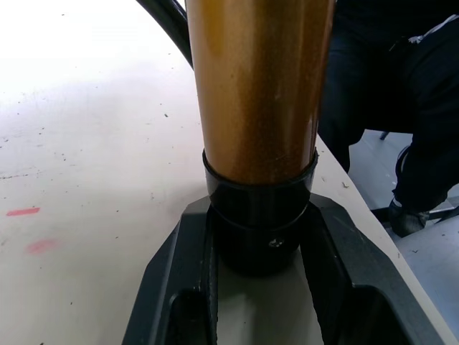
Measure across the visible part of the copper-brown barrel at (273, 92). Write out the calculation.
Physical size ≈ 2.6 cm
Edges: (198, 92), (320, 92)
Size in the image = 320 - 198 = 122 px
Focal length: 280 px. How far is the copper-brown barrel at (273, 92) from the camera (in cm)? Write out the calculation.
Depth = focal length × physical size / size in the image = 280 × 2.6 / 122 = 6.0 cm
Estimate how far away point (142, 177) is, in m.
0.121
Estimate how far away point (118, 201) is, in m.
0.111
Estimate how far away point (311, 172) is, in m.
0.068
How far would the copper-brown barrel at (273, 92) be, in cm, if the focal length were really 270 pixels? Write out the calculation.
Depth = focal length × physical size / size in the image = 270 × 2.6 / 122 = 5.8 cm
